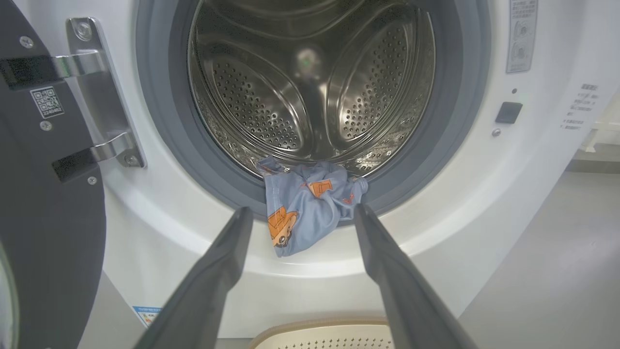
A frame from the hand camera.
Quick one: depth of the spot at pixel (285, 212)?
About 29.8 cm from the camera.
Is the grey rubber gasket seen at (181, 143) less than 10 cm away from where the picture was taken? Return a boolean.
false
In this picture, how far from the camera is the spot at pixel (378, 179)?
Its depth is about 32.0 cm.
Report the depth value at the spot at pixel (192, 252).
About 31.3 cm from the camera.
